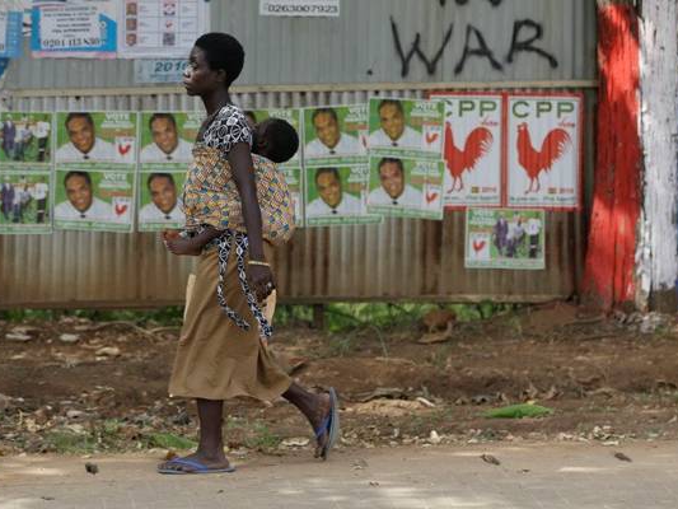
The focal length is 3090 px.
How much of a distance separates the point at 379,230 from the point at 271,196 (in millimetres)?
6807

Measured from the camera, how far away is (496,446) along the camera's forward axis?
13.4 metres

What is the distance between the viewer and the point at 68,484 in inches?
456

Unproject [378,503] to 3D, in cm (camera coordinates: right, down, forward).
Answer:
(14, 88, 1090)

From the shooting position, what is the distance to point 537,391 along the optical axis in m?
16.0

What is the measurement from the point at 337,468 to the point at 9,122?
6659 millimetres

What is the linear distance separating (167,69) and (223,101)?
6571 mm

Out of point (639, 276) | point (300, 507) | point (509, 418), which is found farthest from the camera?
point (639, 276)

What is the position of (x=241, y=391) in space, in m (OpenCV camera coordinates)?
(-0.38, 0.53, 11.87)

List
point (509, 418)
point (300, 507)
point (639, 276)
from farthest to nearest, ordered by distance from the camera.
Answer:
point (639, 276), point (509, 418), point (300, 507)

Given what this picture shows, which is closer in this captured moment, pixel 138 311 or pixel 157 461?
pixel 157 461

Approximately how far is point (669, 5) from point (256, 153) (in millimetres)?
6082

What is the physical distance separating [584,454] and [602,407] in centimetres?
243

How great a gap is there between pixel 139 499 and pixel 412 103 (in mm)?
7867

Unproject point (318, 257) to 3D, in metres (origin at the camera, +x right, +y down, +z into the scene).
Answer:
(-0.12, 0.02, 18.84)

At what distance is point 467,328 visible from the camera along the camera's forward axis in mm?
18744

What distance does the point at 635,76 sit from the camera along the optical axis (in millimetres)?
17972

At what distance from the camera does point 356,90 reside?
60.9 ft

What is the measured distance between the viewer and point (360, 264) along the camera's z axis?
18846mm

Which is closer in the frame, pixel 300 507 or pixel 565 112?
pixel 300 507

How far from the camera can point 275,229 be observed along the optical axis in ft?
39.2

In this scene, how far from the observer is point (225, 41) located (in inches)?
464

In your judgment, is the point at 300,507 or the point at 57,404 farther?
the point at 57,404
